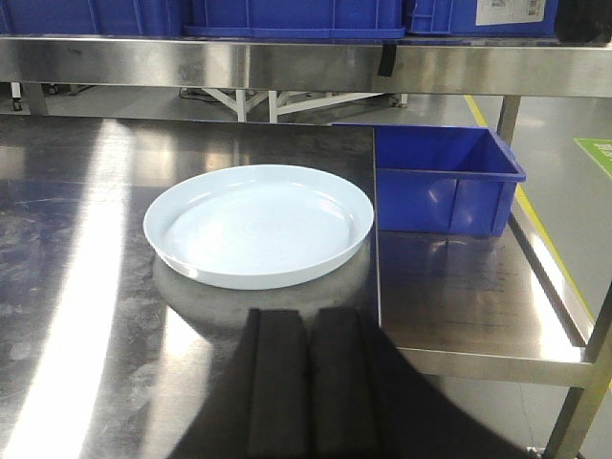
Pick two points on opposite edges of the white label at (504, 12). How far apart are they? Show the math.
Actual size: about 9.8 cm
Endpoints: (476, 12), (543, 12)
Size in the image = 543 - 476 = 67 px
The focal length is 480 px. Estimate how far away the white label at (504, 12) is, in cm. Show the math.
Distance from the camera = focal length * actual size / size in the image = 480 * 9.8 / 67 = 70.2 cm
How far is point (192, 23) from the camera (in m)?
0.778
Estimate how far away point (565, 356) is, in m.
0.809
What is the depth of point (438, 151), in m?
1.359
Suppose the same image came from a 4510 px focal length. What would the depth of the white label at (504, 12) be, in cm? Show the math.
Distance from the camera = focal length * actual size / size in the image = 4510 * 9.8 / 67 = 659.7 cm
